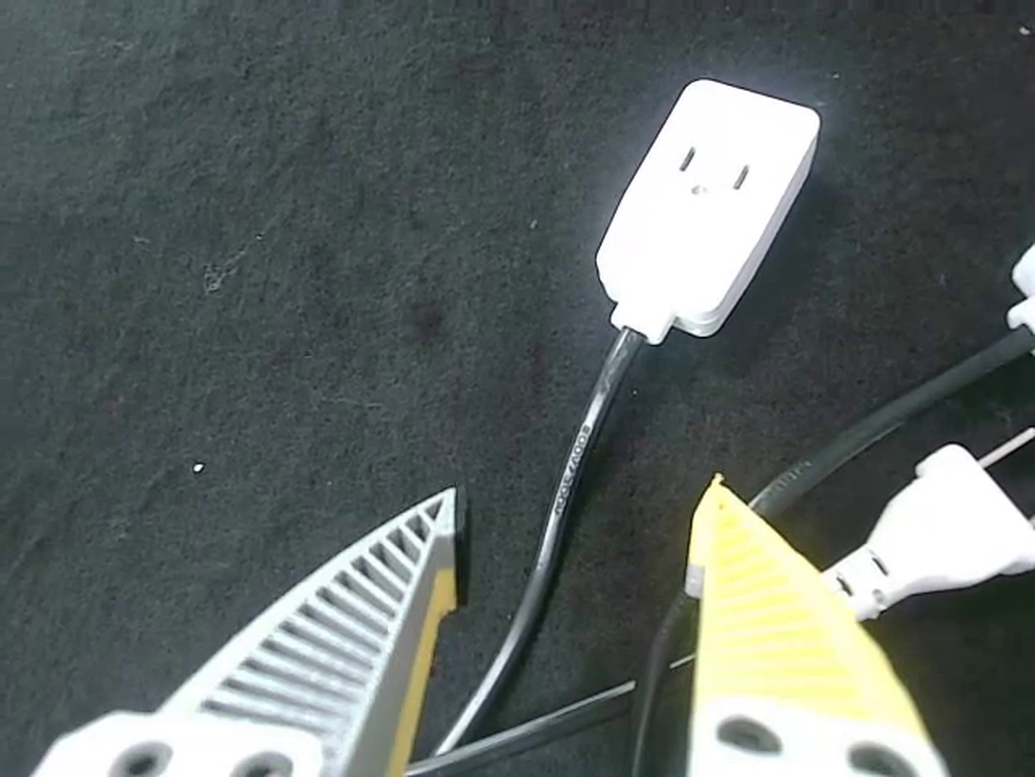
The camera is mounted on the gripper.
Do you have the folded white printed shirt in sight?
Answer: no
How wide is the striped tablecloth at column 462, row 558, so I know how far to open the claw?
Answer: not in frame
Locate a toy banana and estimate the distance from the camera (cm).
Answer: no toy banana in this image
